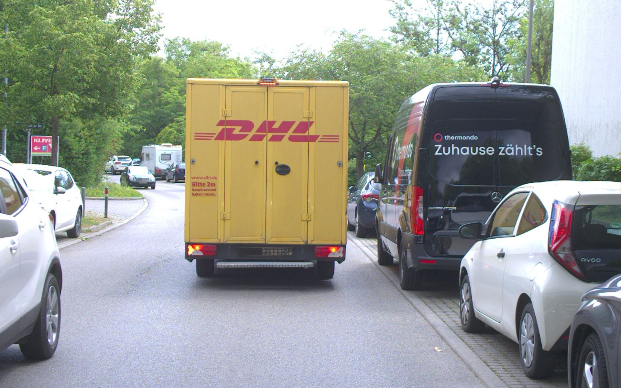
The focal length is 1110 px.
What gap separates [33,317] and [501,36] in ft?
188

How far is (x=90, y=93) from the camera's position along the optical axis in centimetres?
2678

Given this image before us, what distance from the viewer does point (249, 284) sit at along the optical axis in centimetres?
1497

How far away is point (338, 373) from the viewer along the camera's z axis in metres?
8.50

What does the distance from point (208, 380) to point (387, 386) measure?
52.6 inches

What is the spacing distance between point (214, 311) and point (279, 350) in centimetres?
261

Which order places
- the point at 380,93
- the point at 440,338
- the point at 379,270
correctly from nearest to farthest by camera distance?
the point at 440,338, the point at 379,270, the point at 380,93

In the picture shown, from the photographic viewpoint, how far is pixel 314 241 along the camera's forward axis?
13828 mm

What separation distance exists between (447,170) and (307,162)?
1.86 meters

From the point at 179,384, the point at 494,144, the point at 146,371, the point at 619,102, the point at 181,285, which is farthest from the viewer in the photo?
the point at 619,102

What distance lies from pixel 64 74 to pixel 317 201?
13344mm

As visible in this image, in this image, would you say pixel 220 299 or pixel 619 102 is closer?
pixel 220 299

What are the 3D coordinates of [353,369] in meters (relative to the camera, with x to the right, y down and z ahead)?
(0.35, 1.40, 8.70)

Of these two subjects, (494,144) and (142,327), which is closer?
(142,327)

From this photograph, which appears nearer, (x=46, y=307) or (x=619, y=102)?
(x=46, y=307)

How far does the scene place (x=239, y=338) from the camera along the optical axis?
401 inches

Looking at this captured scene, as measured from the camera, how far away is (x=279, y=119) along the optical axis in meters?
13.8

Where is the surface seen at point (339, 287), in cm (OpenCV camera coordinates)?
(41, 127, 1447)

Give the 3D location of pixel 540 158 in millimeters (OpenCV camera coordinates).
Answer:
(2680, -356, 12801)

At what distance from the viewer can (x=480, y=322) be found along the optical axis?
1014 cm

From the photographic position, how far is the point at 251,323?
445 inches

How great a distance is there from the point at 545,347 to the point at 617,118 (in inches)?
704

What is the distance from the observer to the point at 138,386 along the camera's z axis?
313 inches
